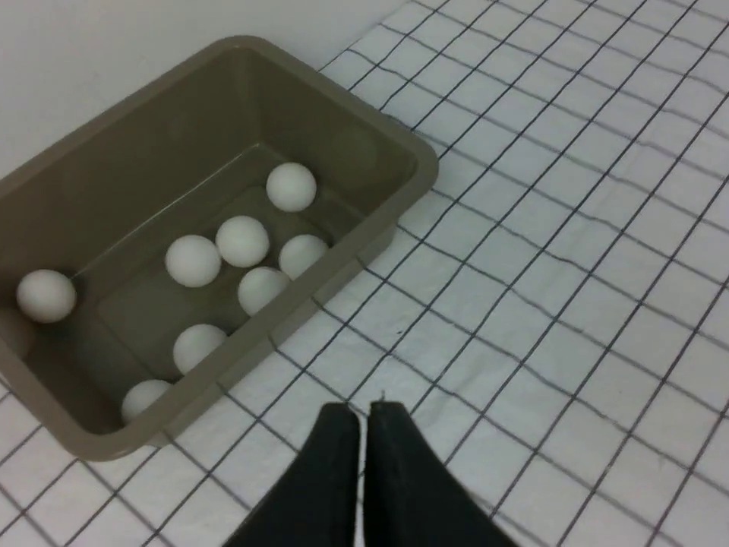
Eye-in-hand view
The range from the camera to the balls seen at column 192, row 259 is 50.2 cm.
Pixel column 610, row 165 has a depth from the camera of 55.0 cm.
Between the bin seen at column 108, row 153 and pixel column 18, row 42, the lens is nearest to pixel column 18, row 42.
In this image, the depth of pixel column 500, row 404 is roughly 45.0 cm.
